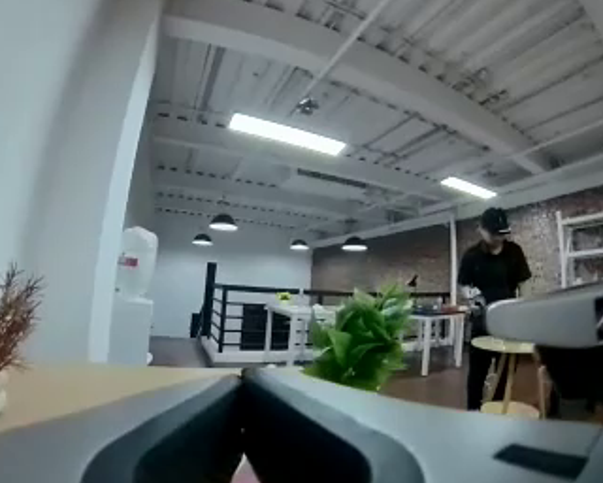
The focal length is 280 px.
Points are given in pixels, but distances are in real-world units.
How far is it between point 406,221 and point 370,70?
10.905ft

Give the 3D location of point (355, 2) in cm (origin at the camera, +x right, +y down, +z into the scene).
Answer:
(45.7, -170.6, 171.4)

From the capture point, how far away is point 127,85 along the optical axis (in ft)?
3.466

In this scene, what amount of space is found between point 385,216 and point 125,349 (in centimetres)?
458.9

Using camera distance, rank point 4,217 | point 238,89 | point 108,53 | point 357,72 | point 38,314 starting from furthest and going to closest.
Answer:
1. point 238,89
2. point 357,72
3. point 108,53
4. point 38,314
5. point 4,217

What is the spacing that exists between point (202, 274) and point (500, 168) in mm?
5026

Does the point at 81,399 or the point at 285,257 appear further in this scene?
the point at 285,257

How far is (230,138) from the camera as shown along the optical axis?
3412 mm

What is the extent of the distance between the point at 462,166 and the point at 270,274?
11.616ft

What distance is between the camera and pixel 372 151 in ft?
13.061

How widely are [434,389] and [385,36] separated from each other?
353.1cm

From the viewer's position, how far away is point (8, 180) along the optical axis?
1.960ft

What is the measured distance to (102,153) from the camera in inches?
39.35

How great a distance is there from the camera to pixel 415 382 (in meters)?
3.258

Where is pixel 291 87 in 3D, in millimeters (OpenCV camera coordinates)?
(-63, -1529, 2631)

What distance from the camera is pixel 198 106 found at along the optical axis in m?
2.841

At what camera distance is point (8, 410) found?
30.9 centimetres

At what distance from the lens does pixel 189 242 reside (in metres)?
4.282

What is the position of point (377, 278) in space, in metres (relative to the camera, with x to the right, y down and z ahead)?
(1.325, 0.633, 4.945)

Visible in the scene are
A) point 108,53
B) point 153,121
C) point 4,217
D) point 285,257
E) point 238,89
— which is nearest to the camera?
point 4,217

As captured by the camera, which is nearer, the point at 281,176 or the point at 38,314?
the point at 38,314

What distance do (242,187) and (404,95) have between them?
2.893 meters

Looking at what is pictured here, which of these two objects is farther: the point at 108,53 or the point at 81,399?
the point at 108,53
